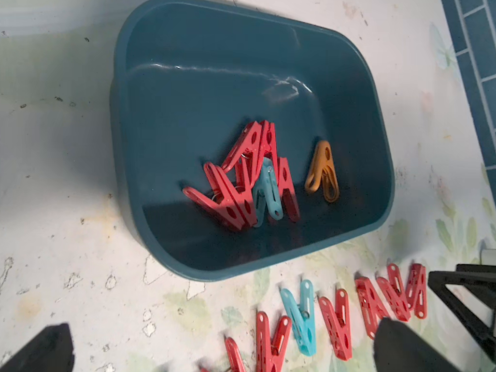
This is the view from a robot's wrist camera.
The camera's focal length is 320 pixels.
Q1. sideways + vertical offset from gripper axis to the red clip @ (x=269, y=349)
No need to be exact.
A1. right: 4 cm, then down: 17 cm

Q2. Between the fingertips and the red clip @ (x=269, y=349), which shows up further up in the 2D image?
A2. the fingertips

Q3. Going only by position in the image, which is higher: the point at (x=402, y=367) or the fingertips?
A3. the fingertips

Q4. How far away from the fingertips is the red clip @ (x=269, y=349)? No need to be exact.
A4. 20 cm

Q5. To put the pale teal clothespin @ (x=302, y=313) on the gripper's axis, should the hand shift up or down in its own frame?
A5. down

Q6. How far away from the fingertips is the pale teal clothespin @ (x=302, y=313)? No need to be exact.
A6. 22 cm

